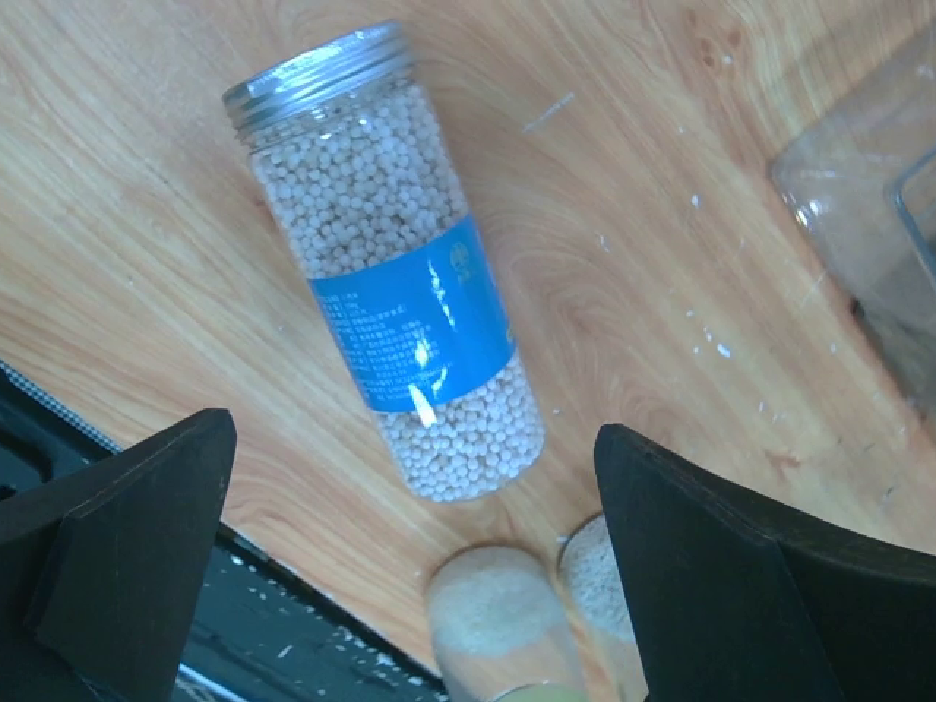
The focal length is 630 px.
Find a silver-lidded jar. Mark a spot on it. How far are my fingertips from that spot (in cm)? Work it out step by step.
Where the fingertips would meet: at (410, 436), depth ≈ 14.9 cm
Silver-lidded jar: at (331, 116), depth ≈ 16.7 cm
Forward = object depth − fingertip depth = 16.7 − 14.9 = 1.8 cm
Right of the fingertips ≈ -2.1 cm
Down from the fingertips ≈ -8.2 cm
Distance = √(forward² + right² + down²) = √(1.8² + (-2.1)² + (-8.2)²) = 8.7 cm
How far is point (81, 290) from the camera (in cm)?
23.1
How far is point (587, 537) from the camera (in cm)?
29.5
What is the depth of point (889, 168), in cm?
19.3
